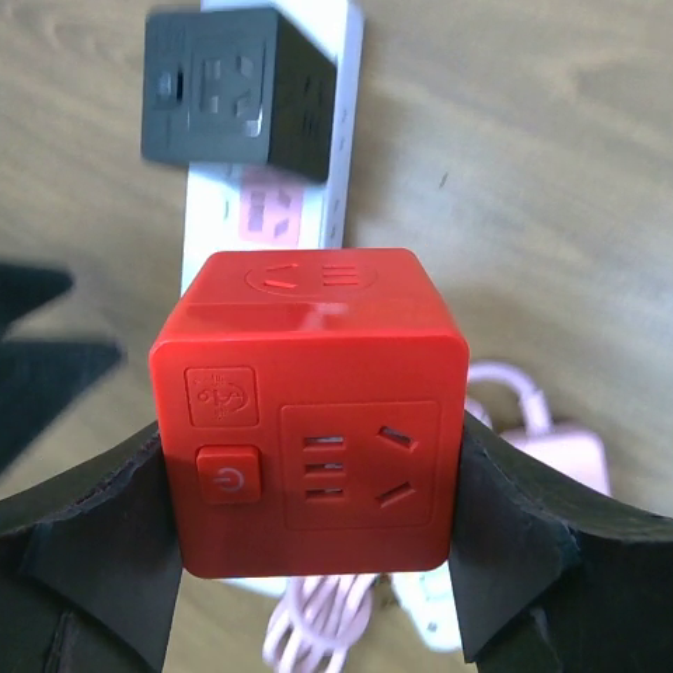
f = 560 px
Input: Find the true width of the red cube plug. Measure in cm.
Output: 5.8 centimeters
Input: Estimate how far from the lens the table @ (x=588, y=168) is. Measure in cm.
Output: 24.6 centimeters
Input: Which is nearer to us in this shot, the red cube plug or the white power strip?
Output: the red cube plug
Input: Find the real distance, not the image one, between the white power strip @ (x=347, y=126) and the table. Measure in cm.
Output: 11.4 centimeters
